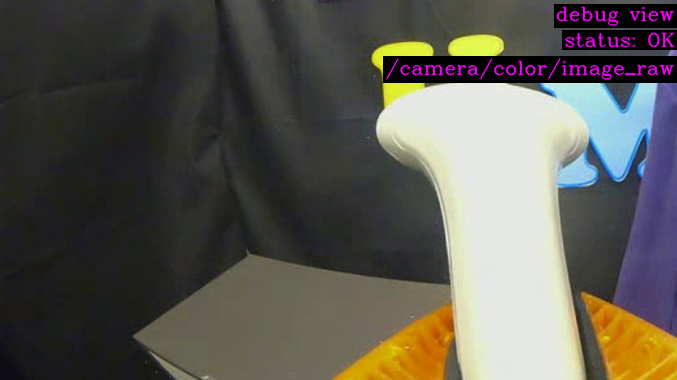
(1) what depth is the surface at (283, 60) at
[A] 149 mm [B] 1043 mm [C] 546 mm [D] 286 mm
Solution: B
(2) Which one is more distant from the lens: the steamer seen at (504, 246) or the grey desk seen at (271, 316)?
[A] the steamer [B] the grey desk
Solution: B
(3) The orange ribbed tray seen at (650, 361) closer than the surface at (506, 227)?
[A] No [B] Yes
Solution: B
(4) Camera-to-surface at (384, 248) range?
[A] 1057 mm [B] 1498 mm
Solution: A
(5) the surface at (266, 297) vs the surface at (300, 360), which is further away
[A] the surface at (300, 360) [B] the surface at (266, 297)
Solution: B
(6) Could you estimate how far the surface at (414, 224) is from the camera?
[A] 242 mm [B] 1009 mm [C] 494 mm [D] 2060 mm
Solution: B
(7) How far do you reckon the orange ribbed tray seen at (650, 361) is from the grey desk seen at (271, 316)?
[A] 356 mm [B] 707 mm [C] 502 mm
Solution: C
